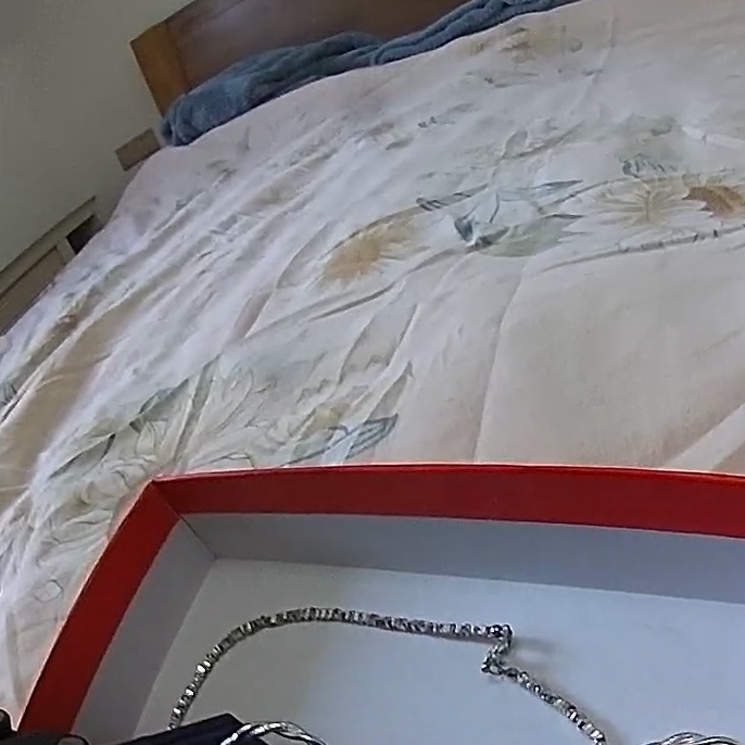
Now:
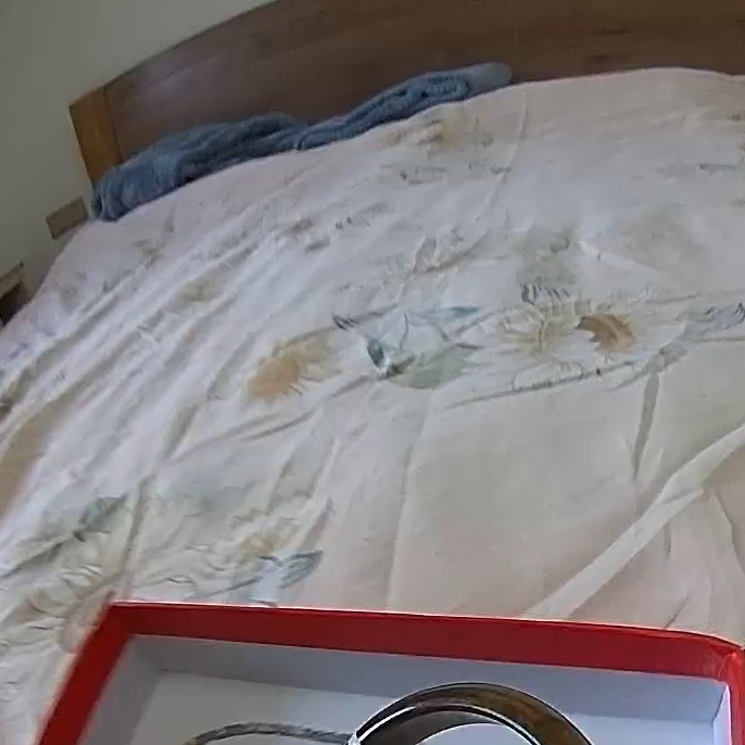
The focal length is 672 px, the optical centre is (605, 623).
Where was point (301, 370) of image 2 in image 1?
[381, 250]
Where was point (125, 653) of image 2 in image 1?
[170, 537]
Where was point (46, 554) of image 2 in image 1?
[99, 448]
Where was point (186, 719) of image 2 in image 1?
[236, 608]
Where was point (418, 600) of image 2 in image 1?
[512, 456]
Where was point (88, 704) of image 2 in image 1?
[115, 589]
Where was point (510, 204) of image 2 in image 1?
[604, 98]
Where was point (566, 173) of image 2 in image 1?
[661, 72]
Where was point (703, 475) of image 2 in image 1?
out of view
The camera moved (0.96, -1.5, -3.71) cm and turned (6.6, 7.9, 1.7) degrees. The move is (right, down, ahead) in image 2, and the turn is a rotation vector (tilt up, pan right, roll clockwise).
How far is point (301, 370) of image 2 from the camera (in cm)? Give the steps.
In image 1: (381, 250)
Lens distortion: too large to triangulate
Depth by eye ≈ 36.1 cm
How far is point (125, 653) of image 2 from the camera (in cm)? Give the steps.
In image 1: (170, 537)
Lens distortion: too large to triangulate
Depth by eye ≈ 18.6 cm
